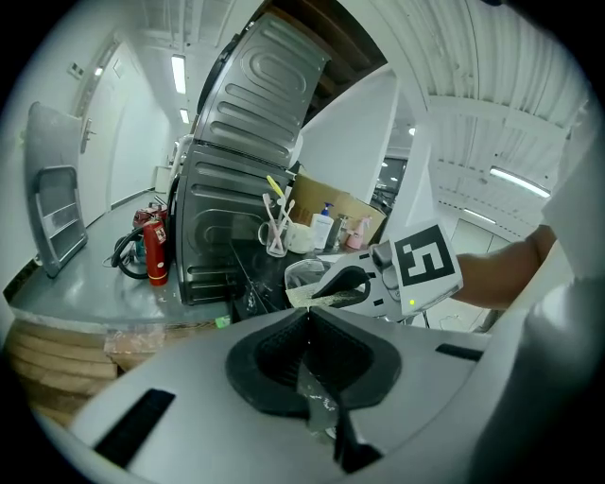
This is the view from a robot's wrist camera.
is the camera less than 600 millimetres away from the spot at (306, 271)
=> yes
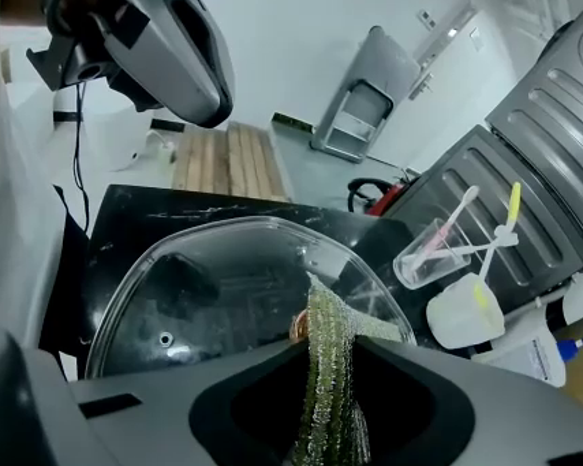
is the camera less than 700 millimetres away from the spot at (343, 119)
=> no
